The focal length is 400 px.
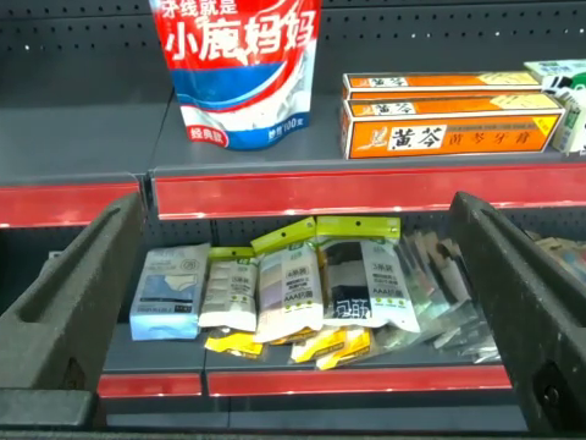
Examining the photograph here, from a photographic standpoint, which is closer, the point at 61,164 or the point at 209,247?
the point at 61,164

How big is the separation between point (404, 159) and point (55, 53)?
1.679 feet

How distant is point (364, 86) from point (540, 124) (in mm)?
159

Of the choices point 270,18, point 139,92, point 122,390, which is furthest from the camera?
point 122,390

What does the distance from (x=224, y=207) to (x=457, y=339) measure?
0.597 metres

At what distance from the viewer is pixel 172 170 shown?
1.178 feet

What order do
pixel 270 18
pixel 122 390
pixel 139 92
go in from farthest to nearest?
pixel 122 390
pixel 139 92
pixel 270 18

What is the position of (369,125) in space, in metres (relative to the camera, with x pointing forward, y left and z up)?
(0.350, -0.065, 0.082)

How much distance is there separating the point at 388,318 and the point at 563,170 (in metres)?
0.355

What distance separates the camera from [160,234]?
0.804 metres

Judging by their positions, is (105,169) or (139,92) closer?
(105,169)

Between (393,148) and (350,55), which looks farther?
(350,55)

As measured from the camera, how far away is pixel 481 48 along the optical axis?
0.575 meters

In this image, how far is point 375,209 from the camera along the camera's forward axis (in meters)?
0.381

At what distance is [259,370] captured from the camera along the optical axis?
0.680 meters

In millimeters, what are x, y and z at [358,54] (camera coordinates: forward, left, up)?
(557, -89, 228)

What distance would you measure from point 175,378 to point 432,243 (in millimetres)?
571

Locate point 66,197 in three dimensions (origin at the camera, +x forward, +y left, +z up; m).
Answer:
(0.351, 0.207, 0.021)

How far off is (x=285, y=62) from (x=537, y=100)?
0.765ft

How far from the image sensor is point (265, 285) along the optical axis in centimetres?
74.6

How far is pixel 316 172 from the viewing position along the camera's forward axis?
1.205 feet

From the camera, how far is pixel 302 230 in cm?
78.0

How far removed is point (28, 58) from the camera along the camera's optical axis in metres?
0.543
